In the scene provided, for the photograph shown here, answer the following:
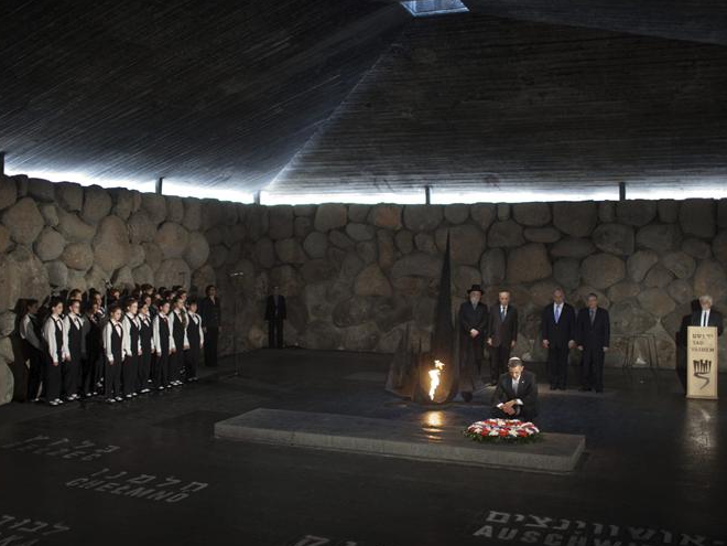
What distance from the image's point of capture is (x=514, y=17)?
10580 mm

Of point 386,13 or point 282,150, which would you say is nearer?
point 386,13

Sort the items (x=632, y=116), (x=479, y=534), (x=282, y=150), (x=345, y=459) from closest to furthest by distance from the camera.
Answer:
(x=479, y=534) < (x=345, y=459) < (x=632, y=116) < (x=282, y=150)

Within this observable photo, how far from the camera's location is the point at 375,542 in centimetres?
590

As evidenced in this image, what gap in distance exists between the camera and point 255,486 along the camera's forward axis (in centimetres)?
729

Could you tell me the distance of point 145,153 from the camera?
13243 millimetres

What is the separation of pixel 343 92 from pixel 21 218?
219 inches

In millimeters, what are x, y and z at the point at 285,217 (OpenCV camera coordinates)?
(-1730, -1226, 17956)

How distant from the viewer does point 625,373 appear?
14485mm

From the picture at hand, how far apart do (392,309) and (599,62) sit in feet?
23.9

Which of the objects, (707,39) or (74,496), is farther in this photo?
(707,39)

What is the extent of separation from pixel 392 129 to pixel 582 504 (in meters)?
9.06

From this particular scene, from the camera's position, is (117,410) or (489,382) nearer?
(117,410)

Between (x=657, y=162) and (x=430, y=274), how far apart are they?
4.92m

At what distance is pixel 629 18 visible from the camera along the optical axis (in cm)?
908

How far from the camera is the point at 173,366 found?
12733mm

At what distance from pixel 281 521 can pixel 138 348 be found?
236 inches

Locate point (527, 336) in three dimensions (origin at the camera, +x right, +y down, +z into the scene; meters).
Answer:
(3.19, 1.25, 15.90)

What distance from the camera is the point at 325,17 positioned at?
33.1ft

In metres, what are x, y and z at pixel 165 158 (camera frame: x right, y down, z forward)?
(-3.41, -1.98, 13.87)

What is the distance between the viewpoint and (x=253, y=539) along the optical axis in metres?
5.92

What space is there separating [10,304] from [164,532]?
6.20m

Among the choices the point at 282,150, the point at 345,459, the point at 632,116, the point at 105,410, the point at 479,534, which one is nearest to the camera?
the point at 479,534
